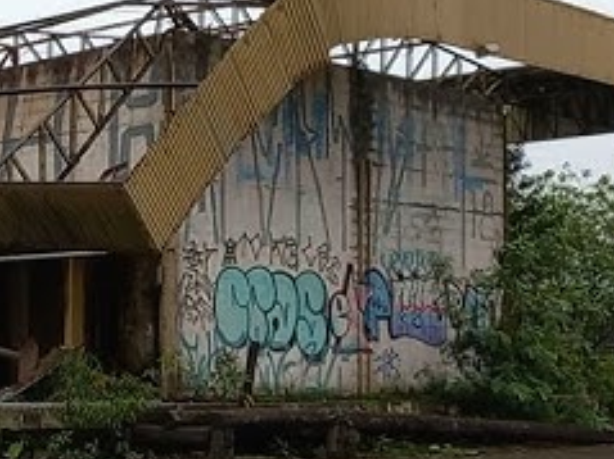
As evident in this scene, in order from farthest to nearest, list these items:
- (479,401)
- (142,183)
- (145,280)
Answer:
1. (479,401)
2. (145,280)
3. (142,183)

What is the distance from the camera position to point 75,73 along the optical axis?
793 inches

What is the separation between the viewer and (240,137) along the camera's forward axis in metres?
17.3

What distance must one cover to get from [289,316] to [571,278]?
7.87m

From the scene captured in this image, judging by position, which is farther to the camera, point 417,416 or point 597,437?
point 597,437

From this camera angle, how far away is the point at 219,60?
18305 millimetres

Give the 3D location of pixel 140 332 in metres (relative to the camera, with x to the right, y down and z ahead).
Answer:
(-2.32, 1.42, 19.01)

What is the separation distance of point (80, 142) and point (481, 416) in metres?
7.82

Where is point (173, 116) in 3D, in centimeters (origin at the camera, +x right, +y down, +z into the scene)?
(-157, -133, 1627)

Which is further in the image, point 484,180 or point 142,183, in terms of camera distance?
point 484,180

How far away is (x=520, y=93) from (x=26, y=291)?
31.0ft

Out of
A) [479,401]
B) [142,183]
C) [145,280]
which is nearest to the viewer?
[142,183]

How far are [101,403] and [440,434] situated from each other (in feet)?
19.9

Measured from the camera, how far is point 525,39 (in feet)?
66.9

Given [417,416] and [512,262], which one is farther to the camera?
[512,262]

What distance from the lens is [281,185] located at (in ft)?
66.3

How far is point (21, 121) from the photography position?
20.7 metres

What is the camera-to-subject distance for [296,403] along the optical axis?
1926cm

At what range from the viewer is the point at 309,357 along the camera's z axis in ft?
66.8

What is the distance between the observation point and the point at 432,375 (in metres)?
22.6

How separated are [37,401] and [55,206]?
2.47 meters

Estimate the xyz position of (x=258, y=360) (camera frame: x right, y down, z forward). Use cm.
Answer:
(-69, 187, 1964)

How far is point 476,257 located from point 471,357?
1793mm
